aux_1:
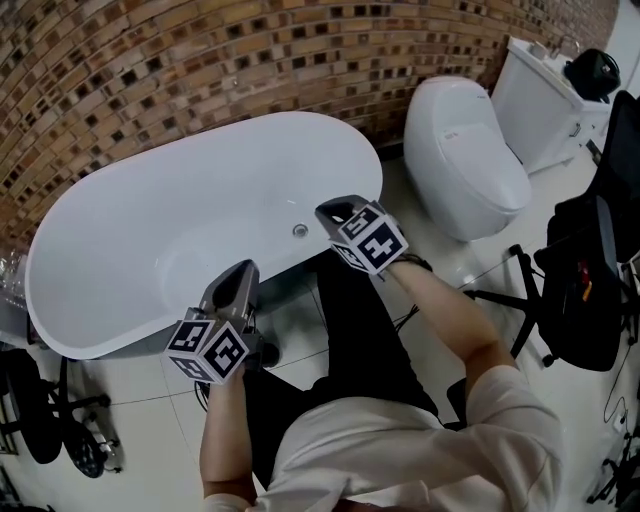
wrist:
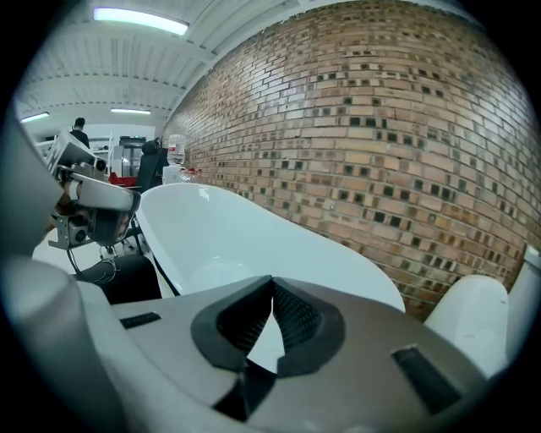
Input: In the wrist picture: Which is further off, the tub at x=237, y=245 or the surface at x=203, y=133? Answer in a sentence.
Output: Comparing the surface at x=203, y=133 and the tub at x=237, y=245, the more distant object is the surface at x=203, y=133.
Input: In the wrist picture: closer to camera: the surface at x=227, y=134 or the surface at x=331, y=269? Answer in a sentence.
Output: Of the surface at x=227, y=134 and the surface at x=331, y=269, the one in front from the camera's view is the surface at x=331, y=269.
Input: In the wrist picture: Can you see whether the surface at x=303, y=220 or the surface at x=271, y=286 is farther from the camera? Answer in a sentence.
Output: Of the two, the surface at x=303, y=220 and the surface at x=271, y=286, the farther is the surface at x=303, y=220.
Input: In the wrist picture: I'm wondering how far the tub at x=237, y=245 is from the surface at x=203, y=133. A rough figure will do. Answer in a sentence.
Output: The surface at x=203, y=133 and the tub at x=237, y=245 are 1427 mm apart.
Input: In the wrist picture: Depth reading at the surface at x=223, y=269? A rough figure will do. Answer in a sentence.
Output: The depth of the surface at x=223, y=269 is 810 mm.
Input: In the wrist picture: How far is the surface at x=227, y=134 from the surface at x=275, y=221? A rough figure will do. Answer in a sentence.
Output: The distance of the surface at x=227, y=134 from the surface at x=275, y=221 is about 897 mm.
